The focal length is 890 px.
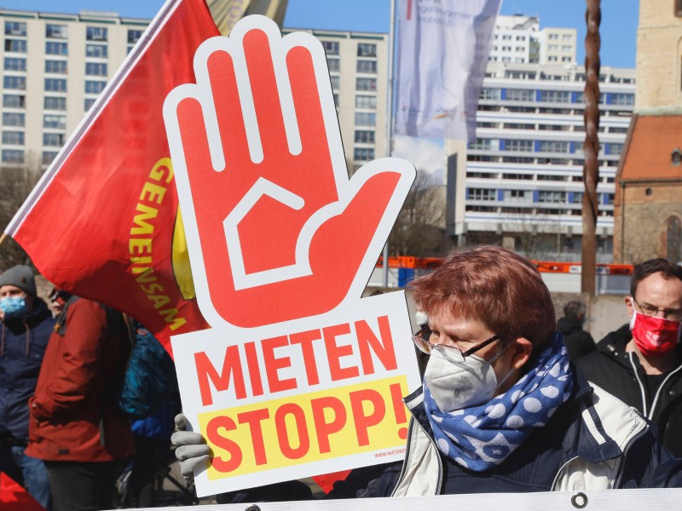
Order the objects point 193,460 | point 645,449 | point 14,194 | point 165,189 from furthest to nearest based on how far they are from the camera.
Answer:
1. point 14,194
2. point 165,189
3. point 193,460
4. point 645,449

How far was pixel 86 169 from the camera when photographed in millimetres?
3659

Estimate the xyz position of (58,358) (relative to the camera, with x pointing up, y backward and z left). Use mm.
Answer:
(-527, -4540, 1450)

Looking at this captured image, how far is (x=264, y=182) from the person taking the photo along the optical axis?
2.84 metres

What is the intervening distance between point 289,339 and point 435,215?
250ft

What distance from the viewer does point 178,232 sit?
3.69m

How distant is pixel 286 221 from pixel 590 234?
12608 mm

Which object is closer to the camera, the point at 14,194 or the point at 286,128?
the point at 286,128

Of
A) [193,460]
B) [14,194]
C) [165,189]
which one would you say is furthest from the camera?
[14,194]

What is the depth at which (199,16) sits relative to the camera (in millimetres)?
3873

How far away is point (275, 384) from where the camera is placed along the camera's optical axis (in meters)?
2.67

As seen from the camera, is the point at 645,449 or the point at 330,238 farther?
the point at 330,238

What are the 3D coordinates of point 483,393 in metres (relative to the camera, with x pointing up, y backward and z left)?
(-0.32, -2.04, -0.33)

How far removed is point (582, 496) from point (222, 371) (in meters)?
1.16

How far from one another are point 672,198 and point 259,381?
7120cm

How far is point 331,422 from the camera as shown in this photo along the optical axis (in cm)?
261

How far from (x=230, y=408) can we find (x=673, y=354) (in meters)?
1.83

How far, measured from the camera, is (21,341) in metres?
5.27

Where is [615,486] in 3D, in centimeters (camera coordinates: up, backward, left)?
(-50, -194, -60)

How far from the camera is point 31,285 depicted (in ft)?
17.6

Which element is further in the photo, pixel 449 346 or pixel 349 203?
pixel 349 203

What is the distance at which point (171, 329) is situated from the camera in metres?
3.60

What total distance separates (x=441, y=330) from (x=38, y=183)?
2.13 metres
